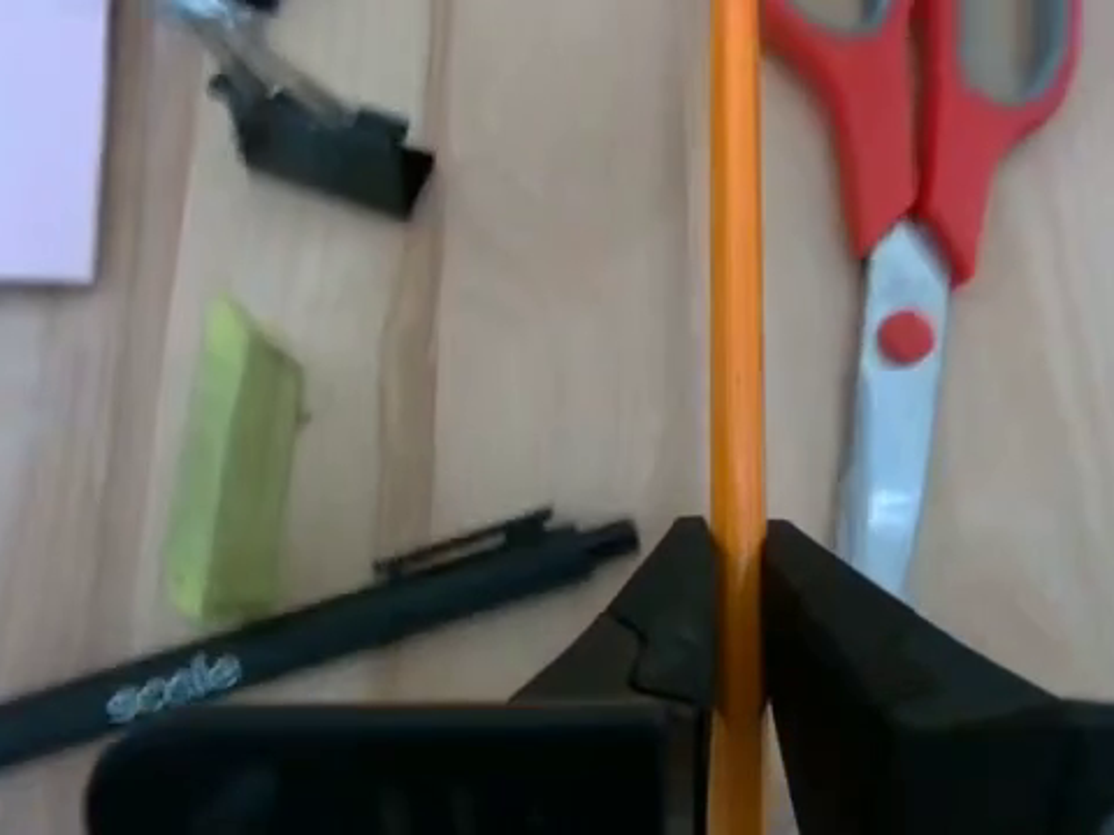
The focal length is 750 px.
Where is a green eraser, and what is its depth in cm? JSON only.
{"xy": [228, 502], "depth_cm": 11.2}
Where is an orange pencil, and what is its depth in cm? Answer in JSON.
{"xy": [739, 511], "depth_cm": 8.5}
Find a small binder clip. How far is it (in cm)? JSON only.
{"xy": [326, 147], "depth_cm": 13.0}
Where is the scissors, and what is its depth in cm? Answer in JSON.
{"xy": [920, 158], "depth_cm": 14.7}
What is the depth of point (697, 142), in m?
0.15
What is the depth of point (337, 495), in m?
0.13
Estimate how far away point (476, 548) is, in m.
0.12
